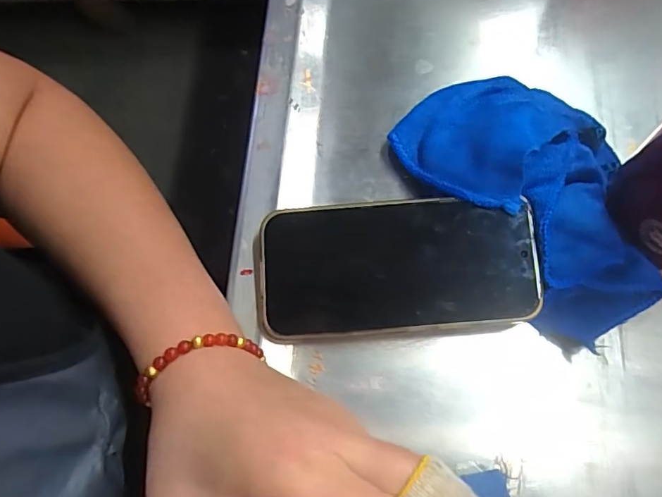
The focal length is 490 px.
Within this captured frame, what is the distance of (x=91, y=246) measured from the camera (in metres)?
0.281

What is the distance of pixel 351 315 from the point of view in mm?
281

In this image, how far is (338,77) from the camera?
1.146 feet

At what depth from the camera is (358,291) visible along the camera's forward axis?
28.5 centimetres

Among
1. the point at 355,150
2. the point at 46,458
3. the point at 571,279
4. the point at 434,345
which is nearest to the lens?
the point at 46,458

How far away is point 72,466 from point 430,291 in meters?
0.187

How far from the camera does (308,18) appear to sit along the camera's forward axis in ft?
1.199

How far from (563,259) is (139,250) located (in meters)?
0.233

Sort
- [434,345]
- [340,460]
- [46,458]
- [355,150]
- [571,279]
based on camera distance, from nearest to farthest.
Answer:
[340,460], [46,458], [571,279], [434,345], [355,150]

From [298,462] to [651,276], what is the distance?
0.218 metres

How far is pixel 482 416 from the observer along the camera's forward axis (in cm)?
27.0

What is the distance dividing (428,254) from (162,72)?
1.048 m

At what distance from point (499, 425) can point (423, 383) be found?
49 mm

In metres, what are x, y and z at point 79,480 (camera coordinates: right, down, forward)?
(-0.105, 0.099, 0.223)

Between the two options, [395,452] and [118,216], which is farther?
[118,216]

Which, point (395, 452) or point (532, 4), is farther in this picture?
point (532, 4)

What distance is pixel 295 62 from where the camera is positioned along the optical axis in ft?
1.164

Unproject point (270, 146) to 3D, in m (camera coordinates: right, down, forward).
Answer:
(-0.037, -0.066, 0.334)

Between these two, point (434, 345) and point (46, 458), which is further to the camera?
point (434, 345)

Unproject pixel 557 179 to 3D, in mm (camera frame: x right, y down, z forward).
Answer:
(135, -41, 278)

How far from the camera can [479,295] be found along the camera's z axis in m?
0.271

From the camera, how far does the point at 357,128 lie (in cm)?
33.5

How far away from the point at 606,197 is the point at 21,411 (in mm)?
307
